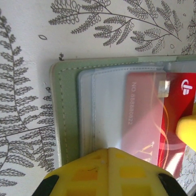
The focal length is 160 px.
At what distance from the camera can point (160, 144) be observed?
0.402ft

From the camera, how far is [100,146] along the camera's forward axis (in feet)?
0.298

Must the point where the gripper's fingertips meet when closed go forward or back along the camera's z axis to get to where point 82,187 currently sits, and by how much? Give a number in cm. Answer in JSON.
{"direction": "back", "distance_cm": 3.5}

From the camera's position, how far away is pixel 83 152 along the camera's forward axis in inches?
3.35

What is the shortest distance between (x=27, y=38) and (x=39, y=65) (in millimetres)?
11

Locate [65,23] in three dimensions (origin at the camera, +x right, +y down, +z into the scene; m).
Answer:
(-0.014, -0.032, 0.069)

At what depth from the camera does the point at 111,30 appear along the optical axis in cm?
8.4

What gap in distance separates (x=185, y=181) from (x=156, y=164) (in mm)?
169

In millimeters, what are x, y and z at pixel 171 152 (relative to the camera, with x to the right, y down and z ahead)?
(61, 46, 128)

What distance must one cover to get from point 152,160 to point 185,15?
0.394ft

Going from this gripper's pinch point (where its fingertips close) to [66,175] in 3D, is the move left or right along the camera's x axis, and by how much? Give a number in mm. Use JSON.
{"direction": "left", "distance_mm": 19}

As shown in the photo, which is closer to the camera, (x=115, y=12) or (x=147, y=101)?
(x=115, y=12)

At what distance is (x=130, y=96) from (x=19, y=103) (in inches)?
2.36

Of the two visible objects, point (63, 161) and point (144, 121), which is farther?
point (144, 121)

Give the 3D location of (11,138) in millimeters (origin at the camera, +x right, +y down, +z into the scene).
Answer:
(-36, 17, 67)

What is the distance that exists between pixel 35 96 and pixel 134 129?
0.065 meters

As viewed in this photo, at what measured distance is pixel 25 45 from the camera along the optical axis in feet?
0.203

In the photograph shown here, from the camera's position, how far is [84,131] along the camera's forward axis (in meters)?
0.082

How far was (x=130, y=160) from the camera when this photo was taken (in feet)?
0.242

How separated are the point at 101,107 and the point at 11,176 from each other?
2.04 inches

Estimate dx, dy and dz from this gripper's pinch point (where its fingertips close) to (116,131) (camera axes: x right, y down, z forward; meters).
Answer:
(0.005, -0.014, 0.002)

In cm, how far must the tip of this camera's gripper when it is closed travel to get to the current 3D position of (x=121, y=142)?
1.3

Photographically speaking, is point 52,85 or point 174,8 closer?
point 52,85

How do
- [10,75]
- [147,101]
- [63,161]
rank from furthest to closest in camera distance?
1. [147,101]
2. [63,161]
3. [10,75]

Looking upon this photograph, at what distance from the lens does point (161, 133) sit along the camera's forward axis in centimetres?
11.9

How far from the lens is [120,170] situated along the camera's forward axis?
0.068 metres

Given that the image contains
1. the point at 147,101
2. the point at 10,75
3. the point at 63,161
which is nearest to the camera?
the point at 10,75
